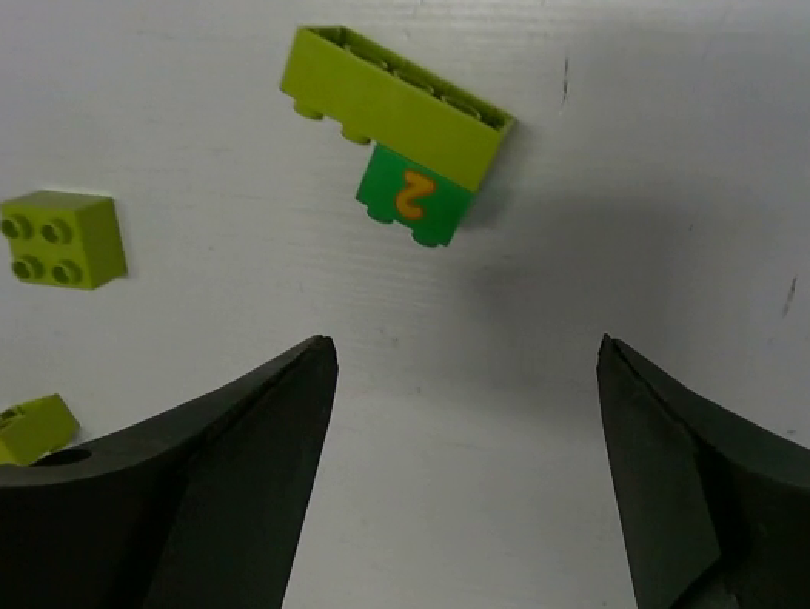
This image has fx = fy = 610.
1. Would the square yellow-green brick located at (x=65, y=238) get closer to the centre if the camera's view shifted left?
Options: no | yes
yes
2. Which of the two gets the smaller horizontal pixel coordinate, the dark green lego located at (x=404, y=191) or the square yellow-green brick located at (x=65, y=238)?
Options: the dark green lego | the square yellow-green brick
the square yellow-green brick
